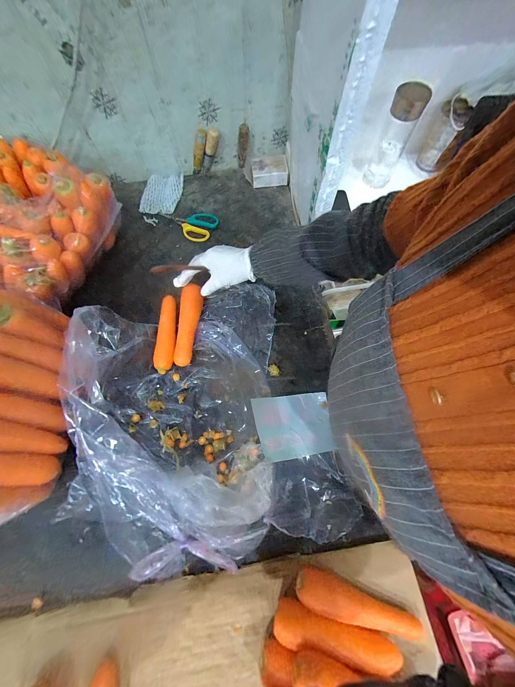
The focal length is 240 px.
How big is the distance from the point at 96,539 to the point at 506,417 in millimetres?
513

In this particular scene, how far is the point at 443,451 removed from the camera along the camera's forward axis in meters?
0.150

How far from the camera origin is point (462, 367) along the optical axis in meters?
0.151

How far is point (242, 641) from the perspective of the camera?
1.039 feet

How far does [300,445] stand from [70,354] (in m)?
0.405

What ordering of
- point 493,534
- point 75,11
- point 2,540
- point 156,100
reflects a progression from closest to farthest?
1. point 493,534
2. point 2,540
3. point 75,11
4. point 156,100

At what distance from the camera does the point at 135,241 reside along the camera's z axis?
577 millimetres

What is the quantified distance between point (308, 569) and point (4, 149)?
34.49 inches

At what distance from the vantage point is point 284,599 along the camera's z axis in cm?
32.1

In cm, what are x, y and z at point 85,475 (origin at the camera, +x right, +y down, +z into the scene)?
(-22.8, 17.6, 31.7)

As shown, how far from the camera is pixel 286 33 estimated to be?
428mm

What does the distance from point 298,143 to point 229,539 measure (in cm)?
64.7

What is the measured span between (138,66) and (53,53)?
0.143m

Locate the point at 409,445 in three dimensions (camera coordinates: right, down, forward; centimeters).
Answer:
(10.3, 6.9, 16.1)

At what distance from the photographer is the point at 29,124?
0.514 metres

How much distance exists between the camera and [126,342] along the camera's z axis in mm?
444

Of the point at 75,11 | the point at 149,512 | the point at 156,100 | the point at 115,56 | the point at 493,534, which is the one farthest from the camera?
the point at 156,100

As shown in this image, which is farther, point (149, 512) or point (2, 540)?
point (2, 540)

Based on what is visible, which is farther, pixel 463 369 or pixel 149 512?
pixel 149 512

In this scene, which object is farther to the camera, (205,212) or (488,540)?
(205,212)

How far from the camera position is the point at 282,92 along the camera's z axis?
1.698 ft

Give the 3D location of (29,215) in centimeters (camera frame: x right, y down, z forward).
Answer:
(-37.2, -20.8, 38.8)

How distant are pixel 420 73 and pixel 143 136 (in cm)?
60.8
